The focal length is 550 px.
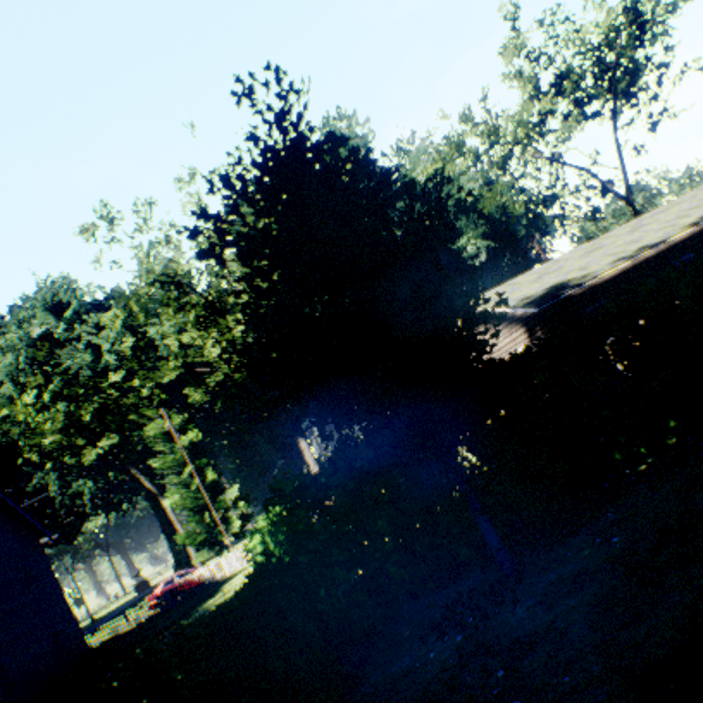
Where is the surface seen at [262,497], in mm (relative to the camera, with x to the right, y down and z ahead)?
(-11926, 20384, 79084)

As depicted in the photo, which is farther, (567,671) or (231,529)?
(231,529)

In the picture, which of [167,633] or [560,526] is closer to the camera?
[560,526]

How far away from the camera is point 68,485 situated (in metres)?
61.5

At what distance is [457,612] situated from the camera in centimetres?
854

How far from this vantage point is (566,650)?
5769 mm

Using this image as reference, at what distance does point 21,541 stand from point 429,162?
57.0 metres

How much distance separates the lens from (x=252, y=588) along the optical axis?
33.7 ft

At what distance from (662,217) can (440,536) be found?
2332cm

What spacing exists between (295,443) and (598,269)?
58.8 m

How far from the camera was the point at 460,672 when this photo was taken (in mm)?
6685

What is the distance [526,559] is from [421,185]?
223ft

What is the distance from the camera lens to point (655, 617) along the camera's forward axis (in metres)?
5.32

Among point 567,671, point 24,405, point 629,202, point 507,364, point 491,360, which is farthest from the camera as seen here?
point 24,405

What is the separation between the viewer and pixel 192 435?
5684cm

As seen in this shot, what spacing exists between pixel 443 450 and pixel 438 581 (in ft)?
13.7

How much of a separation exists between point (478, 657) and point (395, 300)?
17.3 feet

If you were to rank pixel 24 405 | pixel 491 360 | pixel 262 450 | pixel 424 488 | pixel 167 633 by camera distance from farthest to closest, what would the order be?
1. pixel 262 450
2. pixel 24 405
3. pixel 167 633
4. pixel 491 360
5. pixel 424 488

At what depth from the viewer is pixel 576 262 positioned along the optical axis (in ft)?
79.8

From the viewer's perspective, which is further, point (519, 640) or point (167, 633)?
point (167, 633)

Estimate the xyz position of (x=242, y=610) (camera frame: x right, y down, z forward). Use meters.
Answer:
(-1.62, 3.98, 8.69)

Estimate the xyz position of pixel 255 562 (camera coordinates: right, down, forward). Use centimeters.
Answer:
(-223, 512, 1371)

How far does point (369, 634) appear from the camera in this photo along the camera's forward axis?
9.37 m
